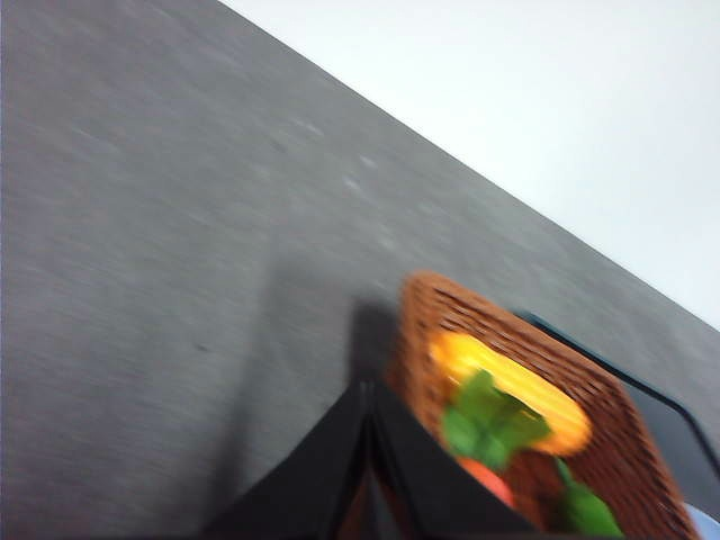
Depth to the dark grey table at (170, 282), please.
Answer: 0.276 m.
What's the range from the camera to the basket at (608, 451)?
Answer: 0.340 m.
How far into the scene is pixel (349, 126), counting from the camera?
Answer: 0.608 m.
What's the additional depth of pixel (563, 92) compared with pixel (590, 370)?
Answer: 0.371 m.
what depth is pixel (417, 153) at
Answer: 0.692 m.
distance from pixel (590, 370) to the dark grey table at (170, 282)?
Answer: 0.282 m.
Which object has the greater depth, pixel (347, 487) or pixel (663, 261)?
Answer: Pixel (663, 261).
How far does pixel (141, 335) lie from the point of view of this shot?
Answer: 0.243 m.
